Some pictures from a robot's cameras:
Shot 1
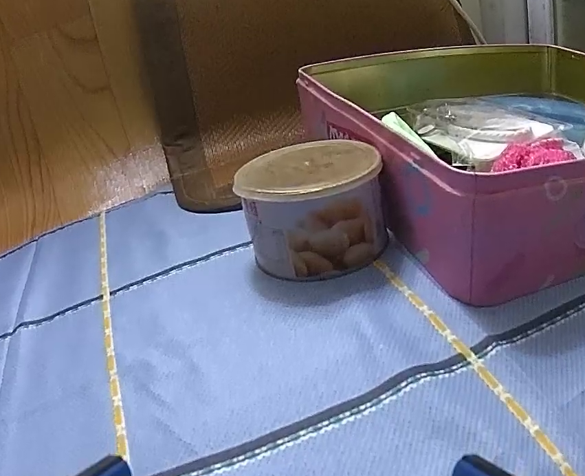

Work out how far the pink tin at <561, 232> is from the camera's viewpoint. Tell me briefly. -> The depth is 22.8 centimetres.
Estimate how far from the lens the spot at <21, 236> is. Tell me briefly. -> That's 45.9 centimetres.
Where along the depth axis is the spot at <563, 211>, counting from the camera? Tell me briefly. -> It's about 22.2 centimetres away.
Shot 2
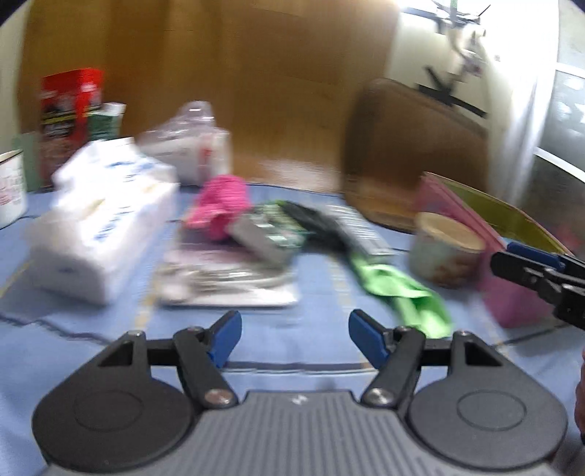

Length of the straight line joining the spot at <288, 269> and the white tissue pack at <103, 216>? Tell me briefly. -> They're about 15.7 centimetres apart.
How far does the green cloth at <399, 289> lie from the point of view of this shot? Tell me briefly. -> Close to 22.6 centimetres.
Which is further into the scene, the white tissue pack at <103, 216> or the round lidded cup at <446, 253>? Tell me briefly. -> That's the round lidded cup.
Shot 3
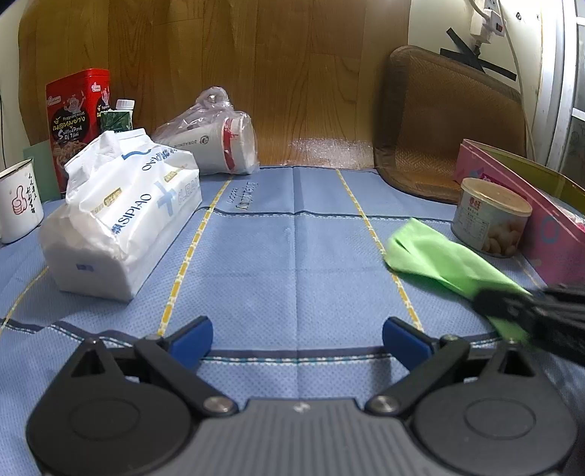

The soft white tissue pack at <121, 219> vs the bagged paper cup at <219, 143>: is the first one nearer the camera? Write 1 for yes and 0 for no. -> 1
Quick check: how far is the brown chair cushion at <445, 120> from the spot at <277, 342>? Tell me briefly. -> That's roughly 48.9 centimetres.
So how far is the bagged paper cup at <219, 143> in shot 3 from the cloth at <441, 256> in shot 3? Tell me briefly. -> Just about 30.2 centimetres.
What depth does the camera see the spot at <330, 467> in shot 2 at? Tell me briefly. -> Its depth is about 3.6 centimetres.
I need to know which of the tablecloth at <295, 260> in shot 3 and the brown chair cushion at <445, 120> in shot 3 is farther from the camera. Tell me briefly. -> The farther one is the brown chair cushion.
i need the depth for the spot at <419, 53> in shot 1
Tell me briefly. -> The spot at <419, 53> in shot 1 sits about 48.8 centimetres away.
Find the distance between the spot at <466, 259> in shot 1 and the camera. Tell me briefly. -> Its depth is about 23.2 centimetres.
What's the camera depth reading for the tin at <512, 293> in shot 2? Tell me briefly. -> Roughly 21.6 centimetres.
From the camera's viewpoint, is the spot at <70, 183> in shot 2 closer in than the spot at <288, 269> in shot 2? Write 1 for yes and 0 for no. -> 1
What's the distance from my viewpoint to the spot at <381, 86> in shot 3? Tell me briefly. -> Depth: 43.1 centimetres.
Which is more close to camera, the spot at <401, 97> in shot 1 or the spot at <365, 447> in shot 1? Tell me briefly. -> Closer: the spot at <365, 447> in shot 1
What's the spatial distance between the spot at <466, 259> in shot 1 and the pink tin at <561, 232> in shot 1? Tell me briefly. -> Somewhere around 5.3 centimetres.
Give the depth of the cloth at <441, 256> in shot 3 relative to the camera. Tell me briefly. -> 19.5 centimetres or so.
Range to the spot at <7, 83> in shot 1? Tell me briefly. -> Its depth is about 44.6 centimetres.
